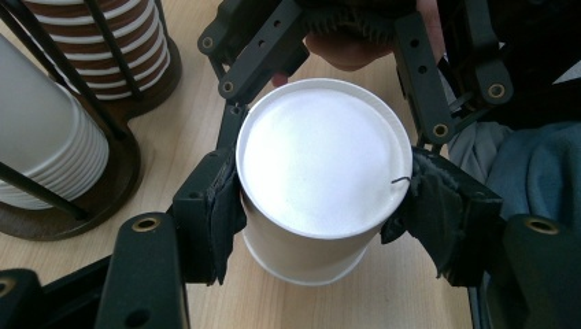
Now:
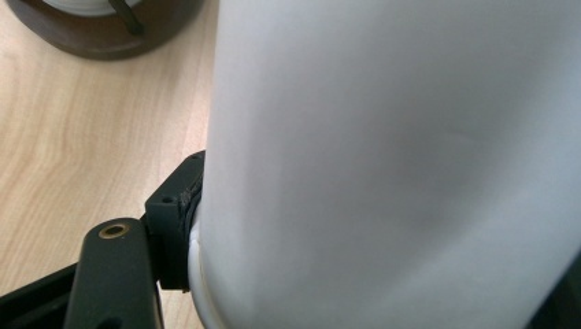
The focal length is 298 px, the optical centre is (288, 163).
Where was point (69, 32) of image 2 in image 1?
[24, 223]
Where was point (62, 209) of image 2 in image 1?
out of view
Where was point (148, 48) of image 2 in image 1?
[92, 226]
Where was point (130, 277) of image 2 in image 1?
on the gripper
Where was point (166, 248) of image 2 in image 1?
on the gripper
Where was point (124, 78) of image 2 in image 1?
[69, 254]
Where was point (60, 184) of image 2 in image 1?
out of view
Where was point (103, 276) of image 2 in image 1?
on the gripper
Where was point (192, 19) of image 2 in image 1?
[131, 196]
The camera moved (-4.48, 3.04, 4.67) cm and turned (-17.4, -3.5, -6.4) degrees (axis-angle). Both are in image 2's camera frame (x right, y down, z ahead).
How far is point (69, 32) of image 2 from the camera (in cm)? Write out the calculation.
Match in image 1: (24, 223)
Lens distortion: small
Corrected for the turn = (24, 223) rotated by (17.4, 3.5, 6.4) degrees = (55, 104)
Disparity in y = 104 - 32 = 72 px
Pixels from centre = 104 - 163 = -59 px
Depth = (focal length * move down - pixels from centre * move ahead) / disparity = (298 * 3.04 - (-59) * 4.67) / 72 = (905.92 - (-275.53)) / 72 = 1181.45 / 72 = 16.4 cm
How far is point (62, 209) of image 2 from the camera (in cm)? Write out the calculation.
Match in image 1: out of view, so can't triangulate
Depth by eye: about 15.7 cm
